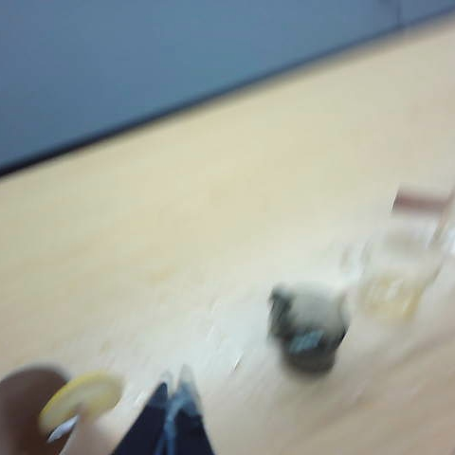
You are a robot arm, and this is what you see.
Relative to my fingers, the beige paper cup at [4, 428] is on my left.
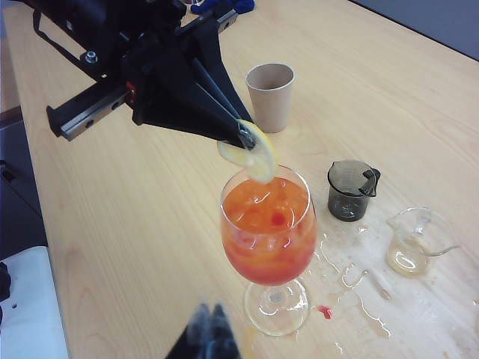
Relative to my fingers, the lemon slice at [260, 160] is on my right.
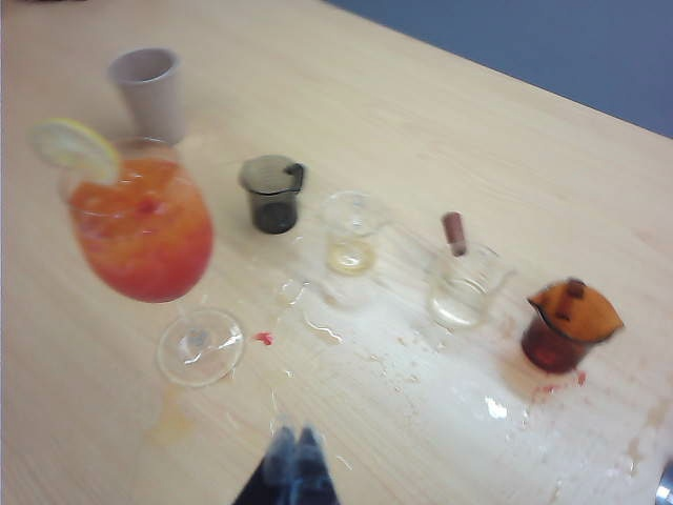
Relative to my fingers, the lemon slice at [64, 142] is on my left.
